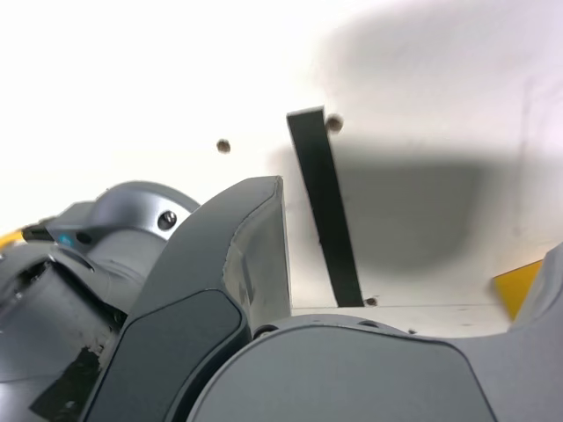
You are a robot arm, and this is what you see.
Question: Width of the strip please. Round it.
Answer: 2 centimeters

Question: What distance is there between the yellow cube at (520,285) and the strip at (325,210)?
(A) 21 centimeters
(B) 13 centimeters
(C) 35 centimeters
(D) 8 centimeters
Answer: B

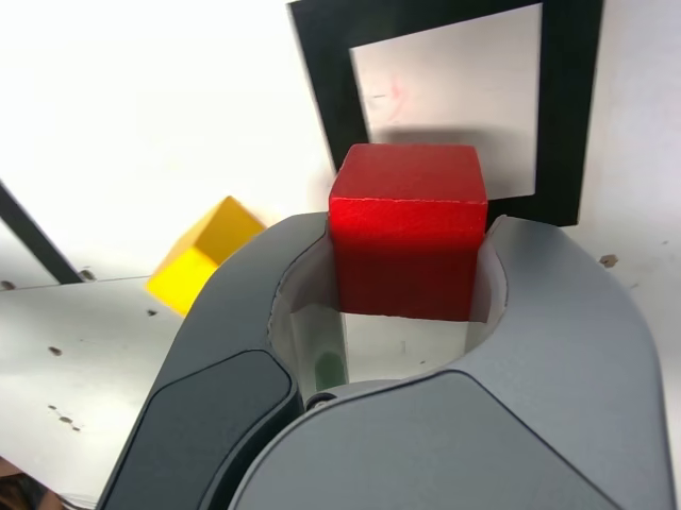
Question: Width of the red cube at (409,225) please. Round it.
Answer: 4 centimeters

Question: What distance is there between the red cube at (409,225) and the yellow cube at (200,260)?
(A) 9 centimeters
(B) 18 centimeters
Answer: A

